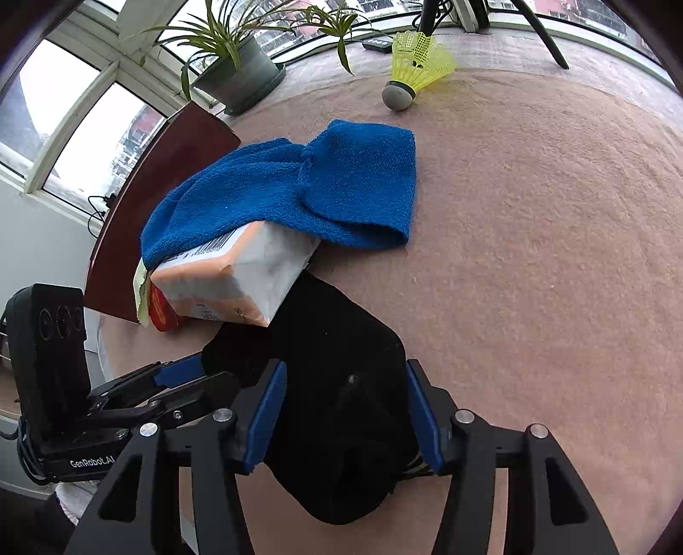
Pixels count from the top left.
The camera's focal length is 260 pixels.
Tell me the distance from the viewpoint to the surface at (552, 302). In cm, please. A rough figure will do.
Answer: about 10 cm
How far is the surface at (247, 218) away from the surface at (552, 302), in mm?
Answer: about 157 mm
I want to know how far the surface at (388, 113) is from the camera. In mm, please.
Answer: about 188 mm
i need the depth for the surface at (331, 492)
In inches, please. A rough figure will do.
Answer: about 3 in
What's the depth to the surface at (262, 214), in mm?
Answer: about 122 mm
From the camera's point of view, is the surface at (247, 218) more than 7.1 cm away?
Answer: yep
